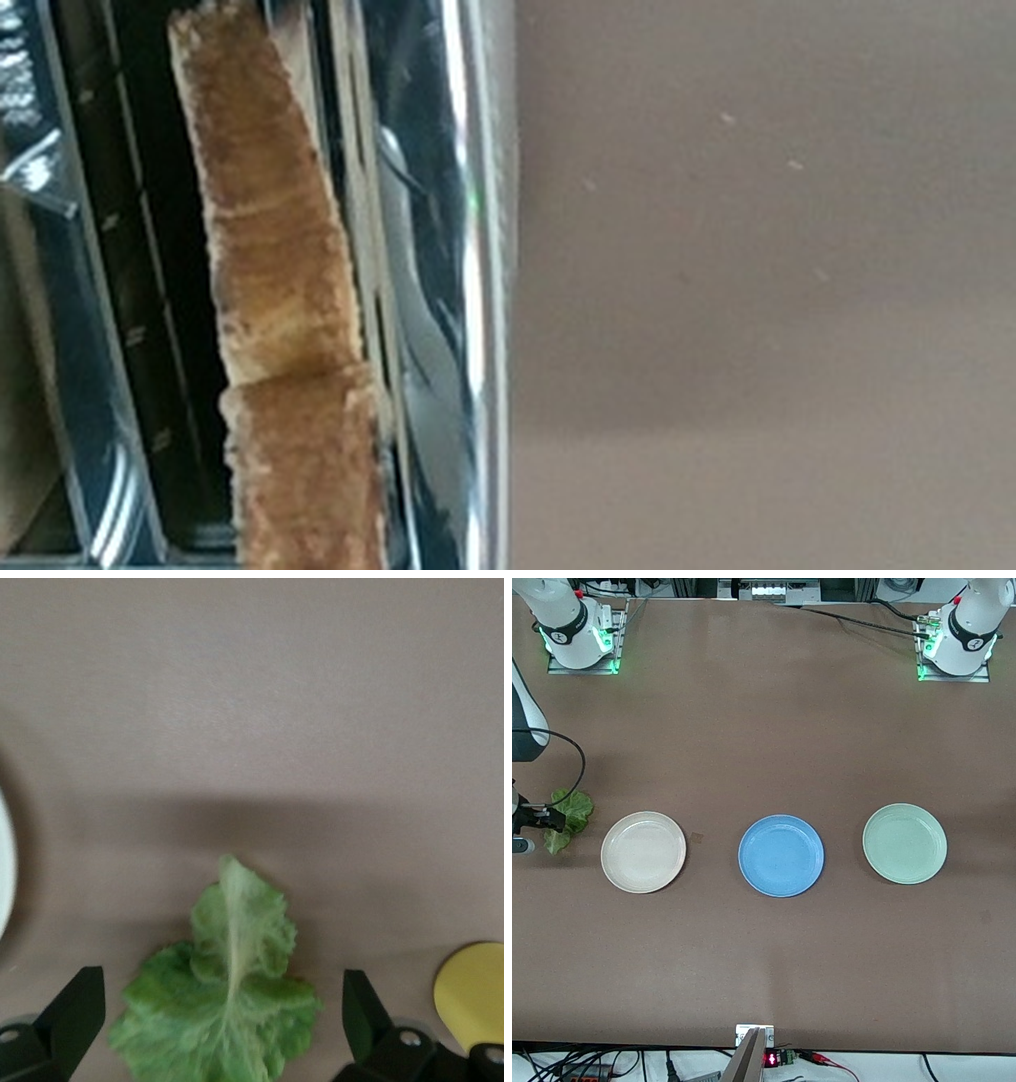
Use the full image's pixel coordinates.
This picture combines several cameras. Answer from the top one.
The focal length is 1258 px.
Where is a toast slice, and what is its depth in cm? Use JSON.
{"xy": [280, 409], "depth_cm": 11.5}
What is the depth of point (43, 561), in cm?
25.8
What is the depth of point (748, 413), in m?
0.437
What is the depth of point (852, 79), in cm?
38.1
